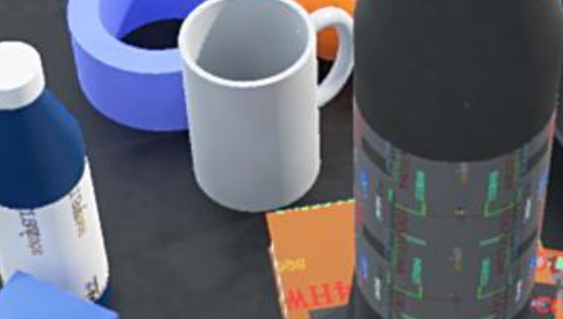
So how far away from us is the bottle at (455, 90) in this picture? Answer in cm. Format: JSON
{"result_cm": 55.9}
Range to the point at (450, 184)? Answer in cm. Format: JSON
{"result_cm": 59.6}
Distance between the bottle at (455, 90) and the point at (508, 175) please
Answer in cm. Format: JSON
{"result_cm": 5.4}
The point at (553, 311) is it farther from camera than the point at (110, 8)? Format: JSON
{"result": false}
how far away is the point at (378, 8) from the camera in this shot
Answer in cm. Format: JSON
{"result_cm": 56.6}
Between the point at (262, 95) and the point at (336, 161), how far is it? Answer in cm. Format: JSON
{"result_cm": 10.5}
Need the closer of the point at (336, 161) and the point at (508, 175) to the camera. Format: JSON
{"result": "point at (508, 175)"}
